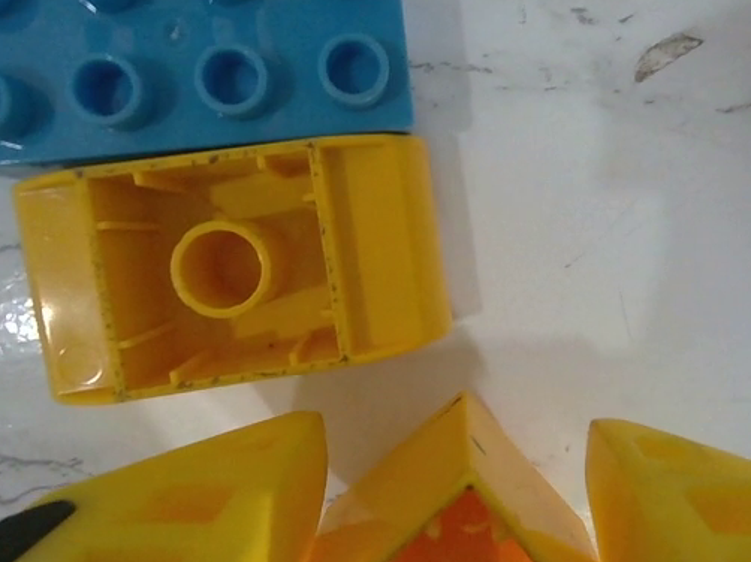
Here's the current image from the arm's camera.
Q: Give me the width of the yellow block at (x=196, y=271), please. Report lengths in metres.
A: about 0.031 metres
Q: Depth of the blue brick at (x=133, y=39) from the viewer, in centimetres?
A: about 7.6 centimetres
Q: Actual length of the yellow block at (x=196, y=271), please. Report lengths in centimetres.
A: about 5.7 centimetres
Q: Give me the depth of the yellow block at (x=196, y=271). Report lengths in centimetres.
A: about 8.1 centimetres
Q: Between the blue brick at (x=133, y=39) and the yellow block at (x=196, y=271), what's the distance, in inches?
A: about 1.2 inches
